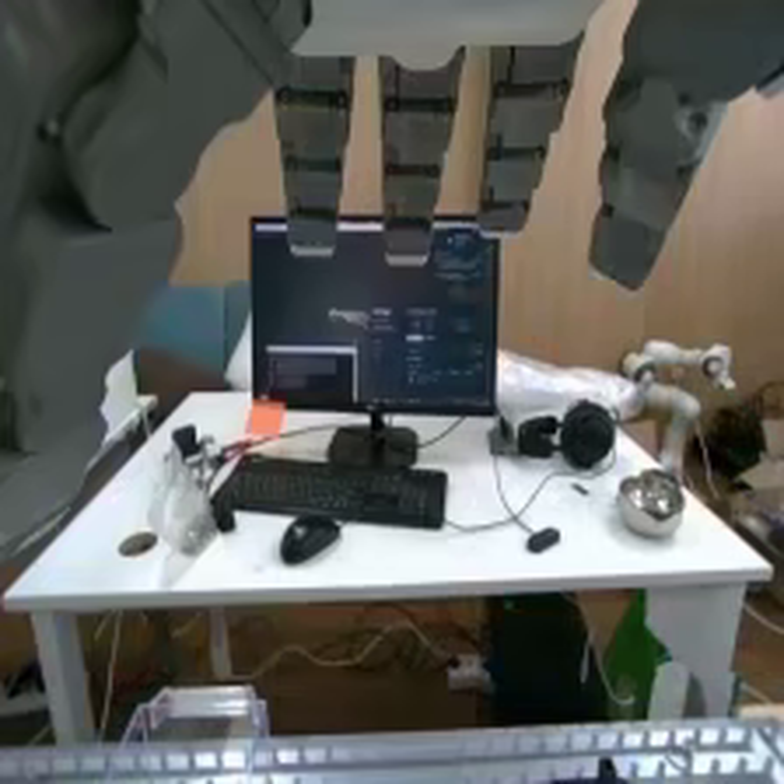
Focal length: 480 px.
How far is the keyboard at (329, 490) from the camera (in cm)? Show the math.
Physical size ≈ 42.4 cm
Edge pixels: (230, 483), (443, 500)
Size in pixels = √((443 − 230)² + (500 − 483)²) = 214 px
Distance from the camera = focal length × physical size / size in pixels = 480 × 42.4 / 214 = 95.1 cm
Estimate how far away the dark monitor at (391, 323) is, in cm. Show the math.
Physical size ≈ 53.3 cm
Edge pixels: (253, 323), (495, 323)
Size in pixels = 495 − 253 = 242 px
Distance from the camera = focal length × physical size / size in pixels = 480 × 53.3 / 242 = 105.7 cm
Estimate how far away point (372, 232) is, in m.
1.035
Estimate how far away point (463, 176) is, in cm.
268.7
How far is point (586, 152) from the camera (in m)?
2.571
